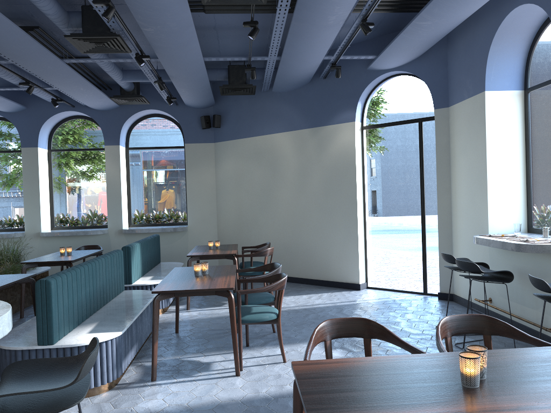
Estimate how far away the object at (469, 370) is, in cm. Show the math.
Edge pixels: (469, 352), (469, 388)
Actual size ≈ 14.1 cm
Apparent size = 388 − 352 = 36 px
Focal length ≈ 480 px
Depth = focal length × actual size / apparent size = 480 × 14.1 / 36 = 188.0 cm
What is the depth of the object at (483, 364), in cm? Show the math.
Edge pixels: (481, 345), (481, 379)
Actual size ≈ 13.9 cm
Apparent size = 379 − 345 = 34 px
Depth = focal length × actual size / apparent size = 480 × 13.9 / 34 = 196.2 cm
